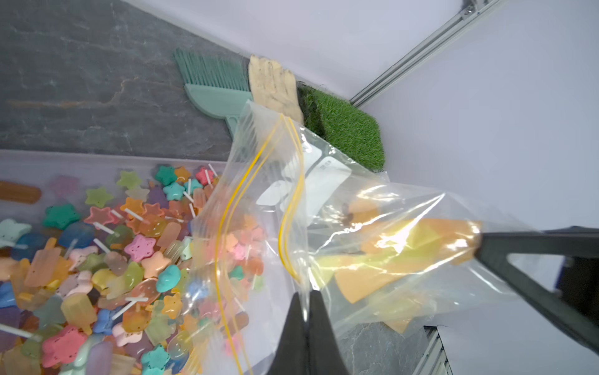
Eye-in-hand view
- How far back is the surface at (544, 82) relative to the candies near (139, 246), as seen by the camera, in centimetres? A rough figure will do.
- My estimate is 24 centimeters.
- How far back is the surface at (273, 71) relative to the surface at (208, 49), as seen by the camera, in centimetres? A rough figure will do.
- My estimate is 8 centimeters.
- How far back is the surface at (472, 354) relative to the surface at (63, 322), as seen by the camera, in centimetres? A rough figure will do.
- My estimate is 37 centimeters.
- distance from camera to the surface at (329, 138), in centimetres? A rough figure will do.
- 46 centimeters.
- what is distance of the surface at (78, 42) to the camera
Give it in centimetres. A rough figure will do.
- Roughly 26 centimeters from the viewpoint.
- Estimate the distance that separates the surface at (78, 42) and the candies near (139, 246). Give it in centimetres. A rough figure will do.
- That's roughly 25 centimeters.
